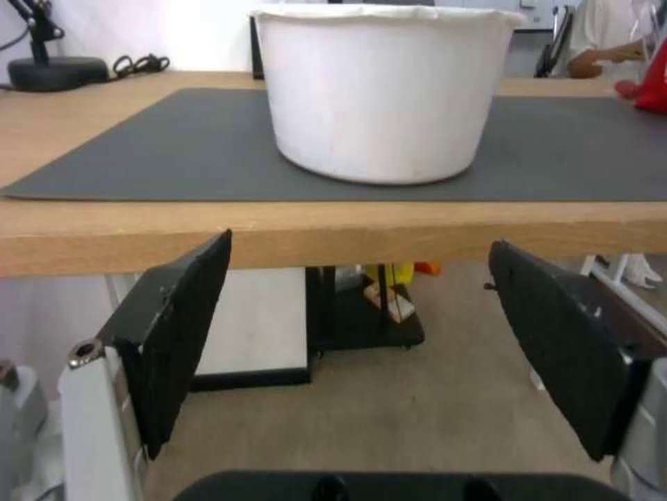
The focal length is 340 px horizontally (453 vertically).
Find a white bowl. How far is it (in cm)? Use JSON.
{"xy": [381, 89], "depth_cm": 23.2}
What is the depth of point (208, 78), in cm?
70.0
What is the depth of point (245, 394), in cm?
113.5
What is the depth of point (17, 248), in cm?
22.2
